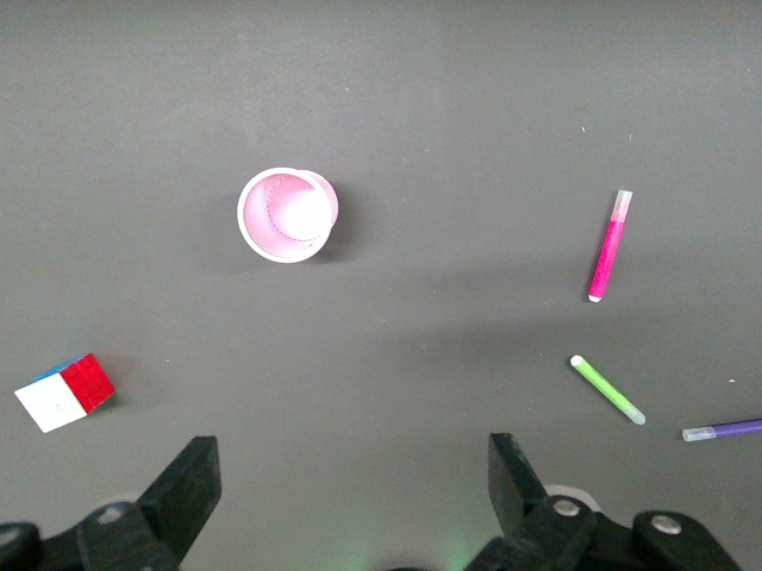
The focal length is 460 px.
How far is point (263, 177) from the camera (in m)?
0.425
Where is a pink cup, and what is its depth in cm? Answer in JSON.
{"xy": [287, 205], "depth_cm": 52.2}
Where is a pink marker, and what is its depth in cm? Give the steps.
Location: (614, 231)
Opposite edges: (593, 302), (626, 191)
Span in pixels = sqrt((626 - 593)^2 + (302 - 191)^2) = 116 px
Actual span: about 13.2 cm
Distance from the camera = focal length * actual span / span in pixels = 460 * 13.2 / 116 = 52.3 cm
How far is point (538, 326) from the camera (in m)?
0.568
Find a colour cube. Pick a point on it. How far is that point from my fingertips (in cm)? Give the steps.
Where the fingertips would meet: pixel (355, 464), depth: about 16.4 cm
Colour cube: pixel (64, 393), depth: about 52.6 cm
Forward = object depth - fingertip depth = 52.6 - 16.4 = 36.2 cm
Right of the fingertips: about -35.8 cm
Down from the fingertips: about 5.6 cm
Distance = sqrt(forward^2 + right^2 + down^2) = sqrt(36.2^2 + (-35.8)^2 + 5.6^2) = 51.2 cm
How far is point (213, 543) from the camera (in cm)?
65.4
